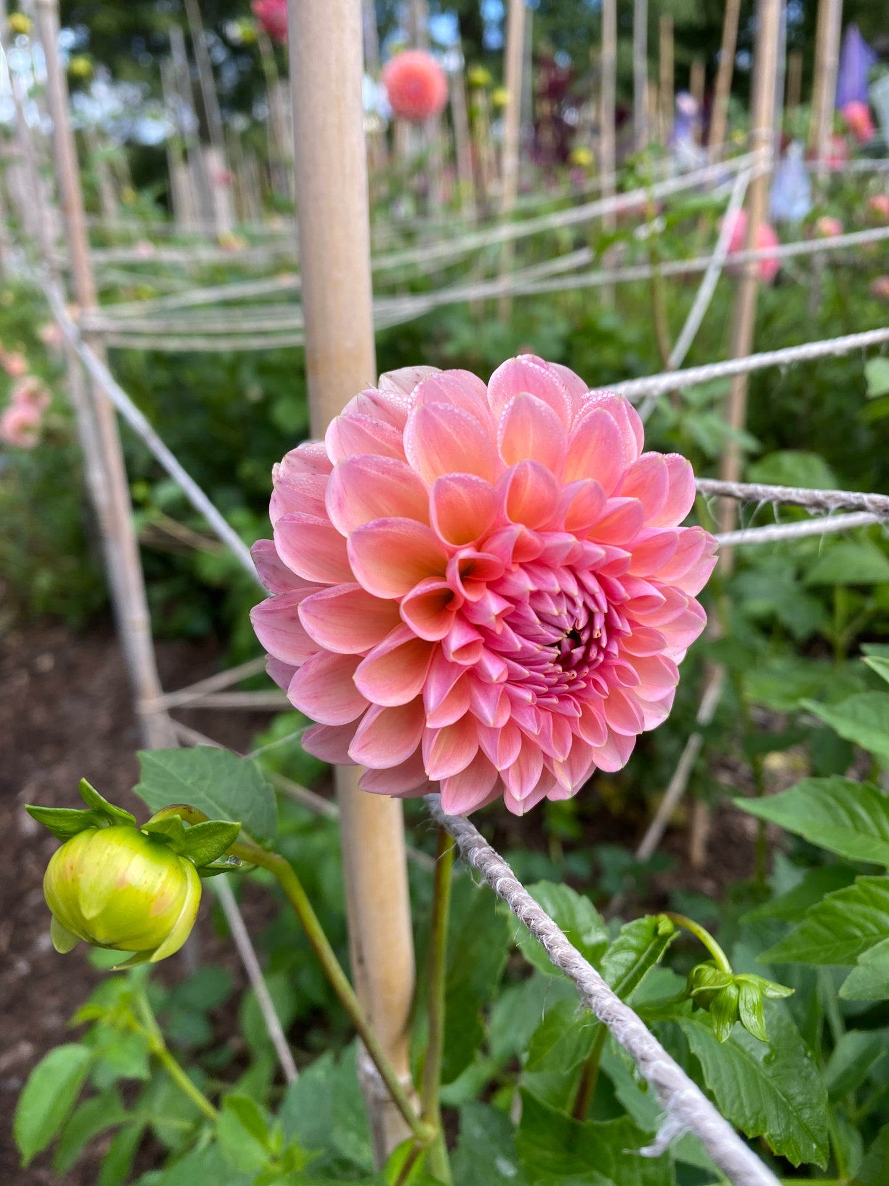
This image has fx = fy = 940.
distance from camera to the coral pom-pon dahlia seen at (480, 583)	8.3 in.
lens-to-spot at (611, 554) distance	8.0 in.
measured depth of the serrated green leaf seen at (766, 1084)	9.2 in.
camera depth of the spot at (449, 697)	8.1 in.
